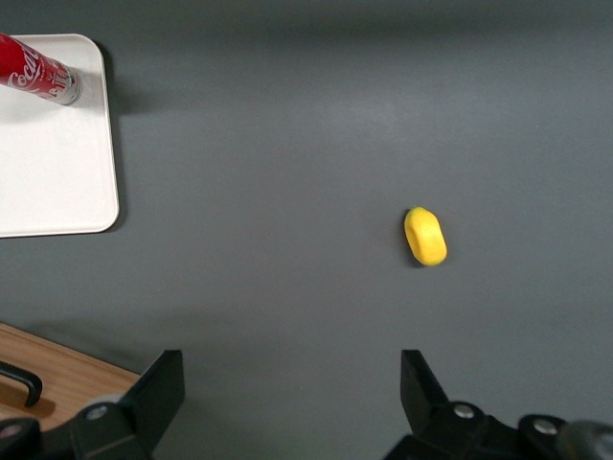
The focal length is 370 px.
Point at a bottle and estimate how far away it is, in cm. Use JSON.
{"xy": [39, 69], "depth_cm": 41.5}
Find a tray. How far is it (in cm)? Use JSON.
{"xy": [47, 163], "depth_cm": 50.4}
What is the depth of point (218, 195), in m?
0.524
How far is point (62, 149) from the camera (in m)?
0.503
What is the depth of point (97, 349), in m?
0.537
